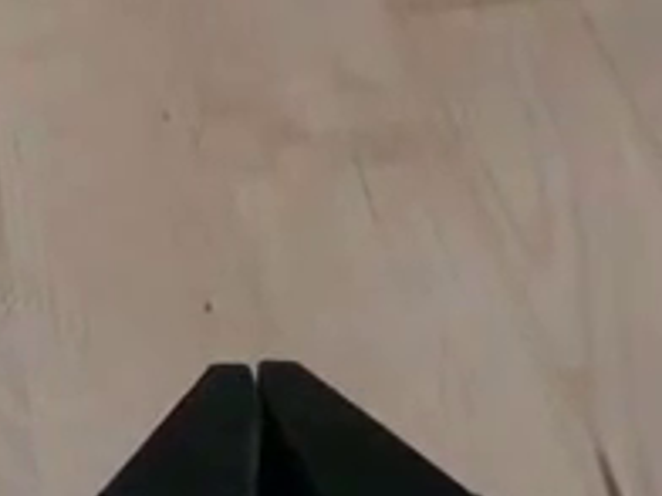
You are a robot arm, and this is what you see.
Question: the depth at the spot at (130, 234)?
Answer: Approximately 8.4 inches

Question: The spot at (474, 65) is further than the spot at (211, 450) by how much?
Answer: Approximately 6.7 inches

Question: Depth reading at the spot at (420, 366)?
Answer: Approximately 8.2 inches

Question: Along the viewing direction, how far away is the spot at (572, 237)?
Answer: Approximately 9.1 inches

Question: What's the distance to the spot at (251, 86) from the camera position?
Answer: Approximately 9.4 inches

